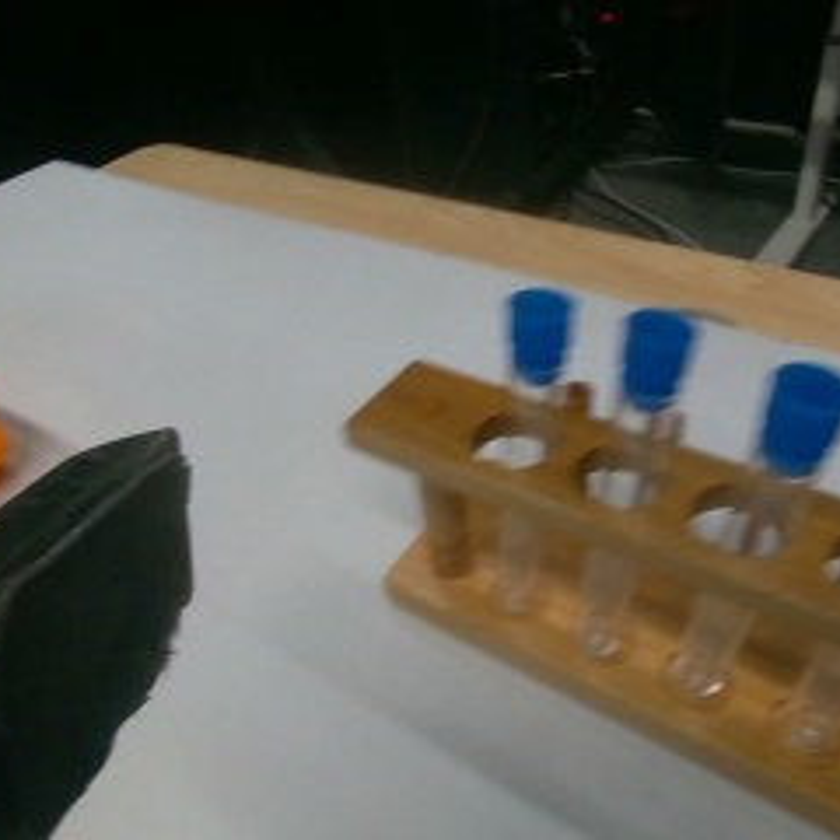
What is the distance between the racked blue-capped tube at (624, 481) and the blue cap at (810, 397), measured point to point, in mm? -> 53mm.
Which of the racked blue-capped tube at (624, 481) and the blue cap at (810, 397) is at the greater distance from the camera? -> The racked blue-capped tube.
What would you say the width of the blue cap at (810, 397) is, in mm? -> 13mm.
